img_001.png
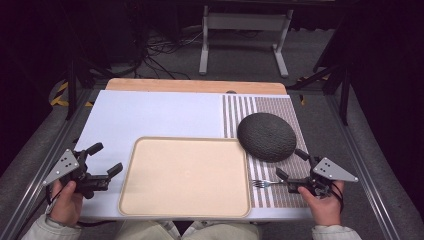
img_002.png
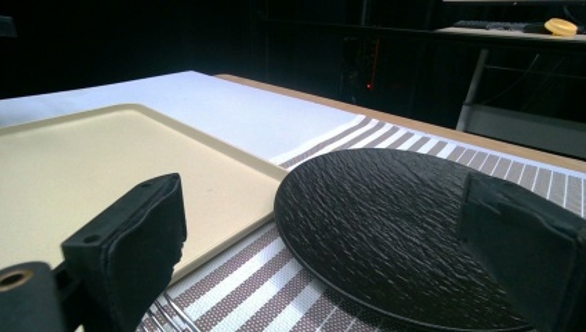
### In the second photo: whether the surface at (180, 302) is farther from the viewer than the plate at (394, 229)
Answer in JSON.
{"answer": false}

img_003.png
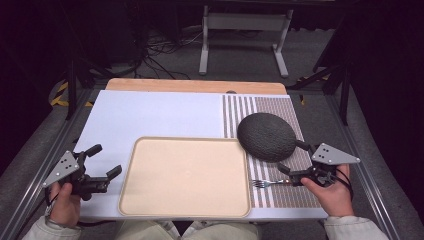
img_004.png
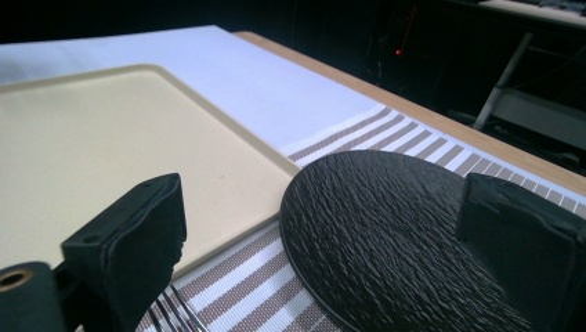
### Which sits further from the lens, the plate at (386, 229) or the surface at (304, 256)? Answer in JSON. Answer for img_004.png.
{"answer": "plate at (386, 229)"}

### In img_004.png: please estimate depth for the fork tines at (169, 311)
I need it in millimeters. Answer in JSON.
{"answer_mm": 192}

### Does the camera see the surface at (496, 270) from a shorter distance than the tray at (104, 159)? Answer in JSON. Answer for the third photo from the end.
{"answer": true}

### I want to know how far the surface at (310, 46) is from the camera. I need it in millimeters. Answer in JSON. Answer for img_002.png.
{"answer_mm": 1540}

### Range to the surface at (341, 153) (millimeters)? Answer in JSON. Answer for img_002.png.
{"answer_mm": 321}

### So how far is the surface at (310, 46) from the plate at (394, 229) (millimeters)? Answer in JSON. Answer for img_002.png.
{"answer_mm": 1466}

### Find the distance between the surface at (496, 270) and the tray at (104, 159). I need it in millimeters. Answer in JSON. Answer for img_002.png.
{"answer_mm": 375}

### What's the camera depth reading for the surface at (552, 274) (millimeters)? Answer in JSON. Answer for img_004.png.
{"answer_mm": 57}

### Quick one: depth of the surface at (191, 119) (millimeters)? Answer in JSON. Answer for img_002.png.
{"answer_mm": 463}

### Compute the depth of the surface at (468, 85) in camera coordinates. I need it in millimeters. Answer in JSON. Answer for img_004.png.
{"answer_mm": 1595}

